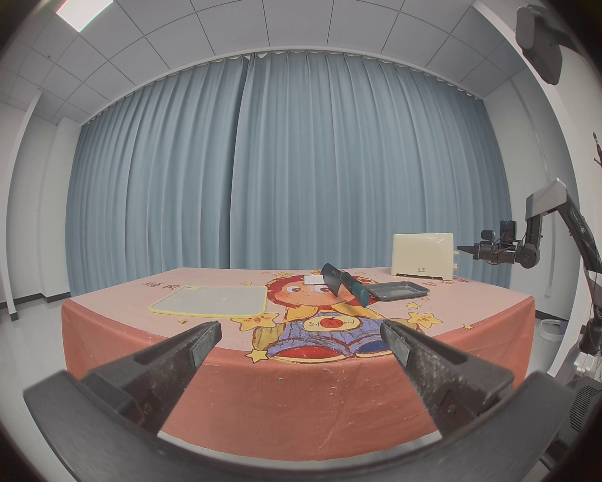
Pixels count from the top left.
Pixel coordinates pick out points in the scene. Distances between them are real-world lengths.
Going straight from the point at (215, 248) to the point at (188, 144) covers 0.9 m.
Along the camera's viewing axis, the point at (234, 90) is 1.2 m out.
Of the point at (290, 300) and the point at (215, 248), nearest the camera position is the point at (290, 300).
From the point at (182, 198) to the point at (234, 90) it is 1.1 m.
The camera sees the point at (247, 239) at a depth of 1.2 m.
